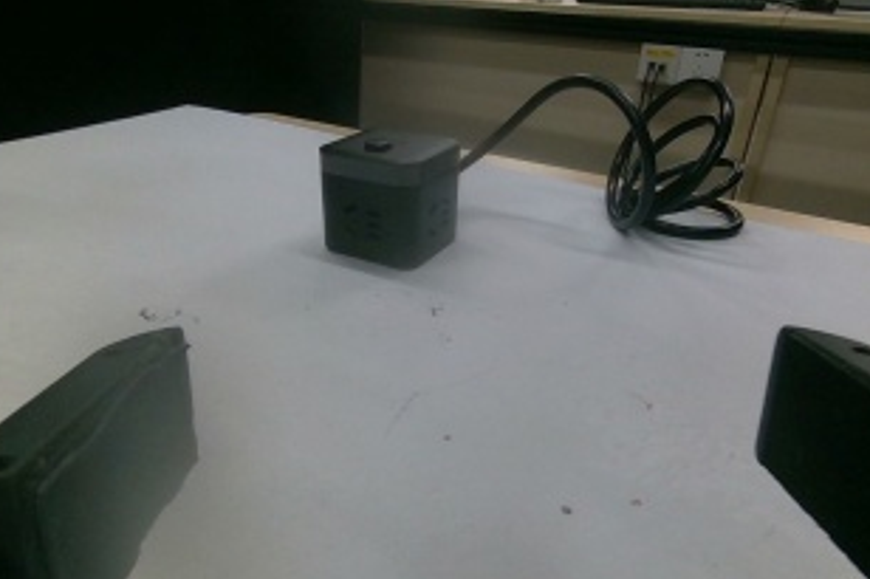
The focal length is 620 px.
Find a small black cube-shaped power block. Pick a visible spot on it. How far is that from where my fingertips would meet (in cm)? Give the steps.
Where the fingertips would meet: pixel (468, 345), depth ≈ 11.2 cm
Small black cube-shaped power block: pixel (388, 170), depth ≈ 29.8 cm
Forward = object depth − fingertip depth = 29.8 − 11.2 = 18.6 cm
Right of the fingertips ≈ -2.4 cm
Down from the fingertips ≈ -7.4 cm
Distance = √(forward² + right² + down²) = √(18.6² + (-2.4)² + (-7.4)²) = 20.2 cm
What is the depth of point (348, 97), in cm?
135.0
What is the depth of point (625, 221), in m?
0.36
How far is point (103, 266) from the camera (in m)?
0.32
